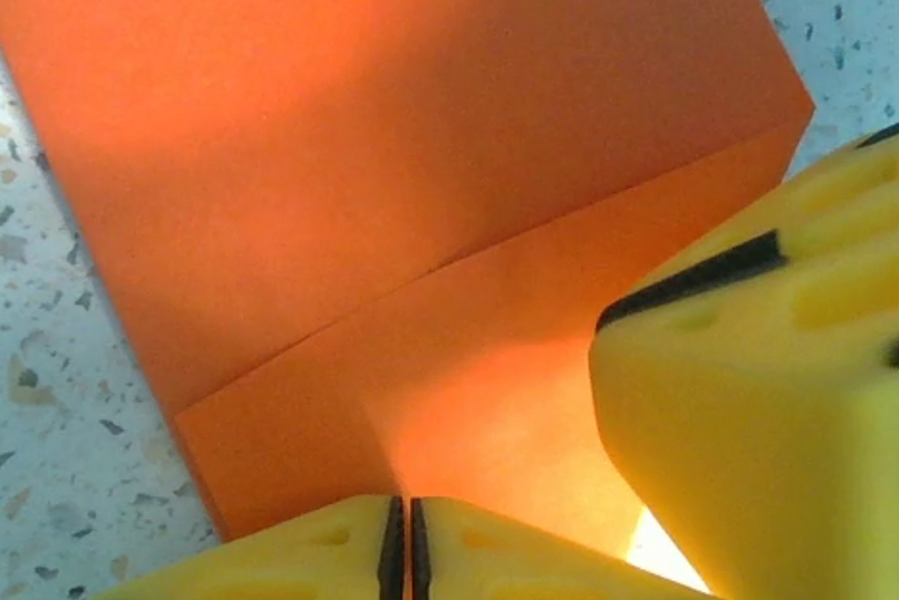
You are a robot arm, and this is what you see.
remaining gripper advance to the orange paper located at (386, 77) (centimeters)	2
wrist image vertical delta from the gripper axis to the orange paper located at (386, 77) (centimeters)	up by 5
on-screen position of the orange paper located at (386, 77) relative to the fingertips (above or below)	above
